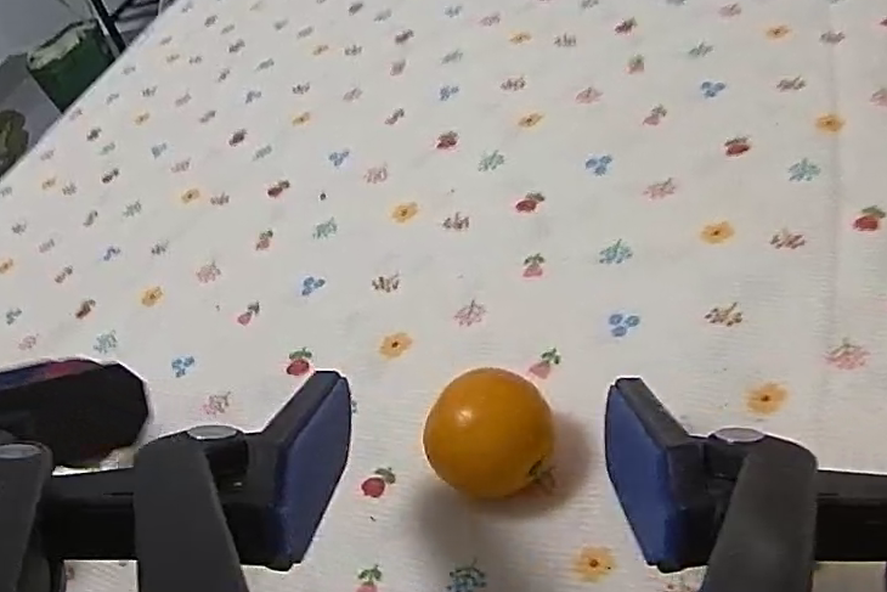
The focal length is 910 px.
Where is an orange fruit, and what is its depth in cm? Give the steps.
Position in the image: (486, 429)
Edges: (456, 488), (525, 378)
Size in pixels = sqrt((525 - 456)**2 + (488 - 378)**2) = 130 px
True size ~ 2.5 cm
Depth = focal length * true size / size in pixels = 910 * 2.5 / 130 = 17.5 cm
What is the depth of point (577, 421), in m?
0.182
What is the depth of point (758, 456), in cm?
9.3
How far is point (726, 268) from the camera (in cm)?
20.1
